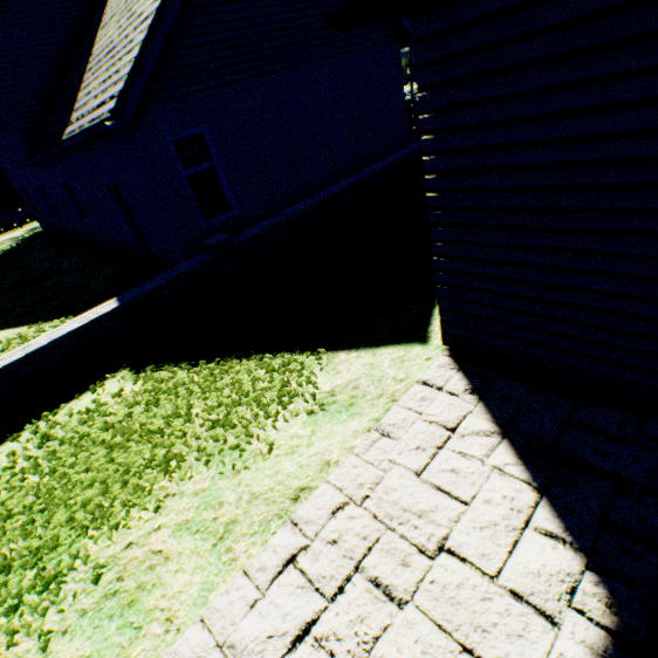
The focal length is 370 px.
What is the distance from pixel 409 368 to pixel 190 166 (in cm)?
1251

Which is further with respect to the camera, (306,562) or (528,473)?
(528,473)

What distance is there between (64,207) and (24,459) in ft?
46.4

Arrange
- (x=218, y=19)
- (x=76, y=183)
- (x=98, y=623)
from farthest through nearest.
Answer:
(x=76, y=183), (x=218, y=19), (x=98, y=623)

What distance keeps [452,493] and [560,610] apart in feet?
3.06

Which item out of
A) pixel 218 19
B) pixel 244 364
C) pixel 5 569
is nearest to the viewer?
pixel 5 569

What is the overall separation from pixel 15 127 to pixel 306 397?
16.7 metres

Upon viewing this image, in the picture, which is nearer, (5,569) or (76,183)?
(5,569)

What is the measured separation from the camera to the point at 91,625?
281cm

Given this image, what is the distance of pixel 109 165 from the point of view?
902 cm

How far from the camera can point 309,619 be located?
2532mm

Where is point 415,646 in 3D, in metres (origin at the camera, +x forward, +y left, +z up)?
(2.29, -0.52, -1.95)

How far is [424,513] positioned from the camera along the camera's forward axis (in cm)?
296

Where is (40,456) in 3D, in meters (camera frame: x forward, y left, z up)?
(4.66, 3.69, -1.62)

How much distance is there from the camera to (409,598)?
2509 millimetres

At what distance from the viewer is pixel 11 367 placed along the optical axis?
540 cm

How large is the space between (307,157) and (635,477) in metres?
10.5

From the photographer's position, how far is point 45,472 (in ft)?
14.1

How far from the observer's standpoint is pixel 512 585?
2.44 metres

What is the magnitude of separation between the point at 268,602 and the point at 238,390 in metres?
2.47

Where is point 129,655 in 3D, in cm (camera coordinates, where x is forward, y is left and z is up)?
(260, 142, -232)

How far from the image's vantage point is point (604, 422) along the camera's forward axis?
10.7ft

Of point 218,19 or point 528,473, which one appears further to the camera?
point 218,19
